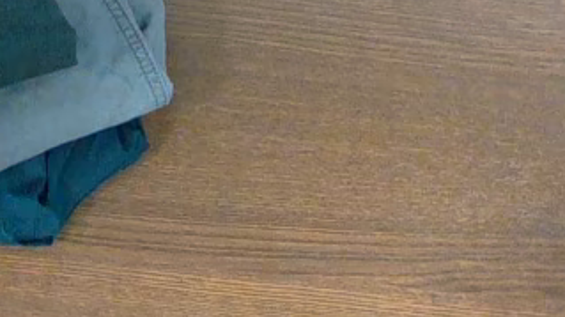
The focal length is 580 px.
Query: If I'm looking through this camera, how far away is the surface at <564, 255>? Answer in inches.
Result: The surface at <564, 255> lies at roughly 14.8 inches from the camera.
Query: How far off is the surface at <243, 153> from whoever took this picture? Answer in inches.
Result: In camera coordinates, the surface at <243, 153> has a depth of 15.6 inches.
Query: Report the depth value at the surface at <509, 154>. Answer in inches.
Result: The distance from the camera to the surface at <509, 154> is 16.0 inches.
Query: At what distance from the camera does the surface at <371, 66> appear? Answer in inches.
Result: The surface at <371, 66> lies at roughly 17.1 inches from the camera.
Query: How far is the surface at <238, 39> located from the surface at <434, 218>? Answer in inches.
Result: The 3D distance between the surface at <238, 39> and the surface at <434, 218> comes to 7.6 inches.
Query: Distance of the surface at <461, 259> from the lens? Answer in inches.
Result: Relative to the camera, the surface at <461, 259> sits at a depth of 14.6 inches.
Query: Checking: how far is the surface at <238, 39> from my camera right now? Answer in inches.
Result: Judging by eye, the surface at <238, 39> is 17.3 inches from the camera.
